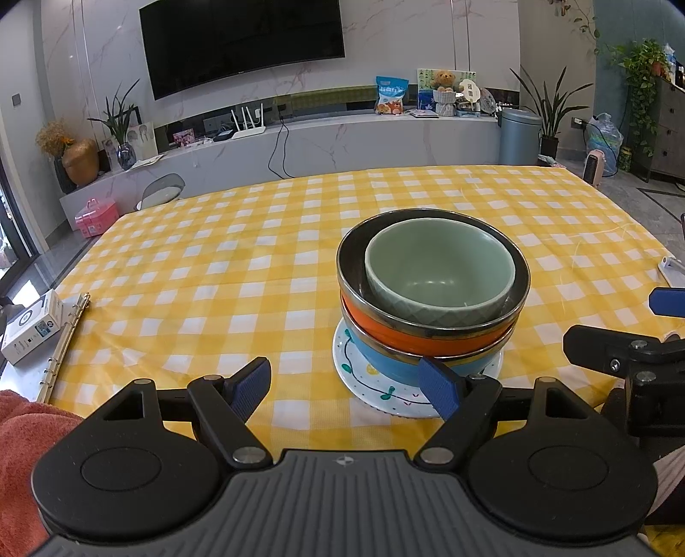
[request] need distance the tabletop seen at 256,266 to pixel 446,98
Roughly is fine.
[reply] approx. 1728 millimeters
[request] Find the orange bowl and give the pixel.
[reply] 392,334
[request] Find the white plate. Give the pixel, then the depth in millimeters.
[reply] 380,398, 237 millimeters
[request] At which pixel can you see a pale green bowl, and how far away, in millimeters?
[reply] 441,274, 224 millimeters
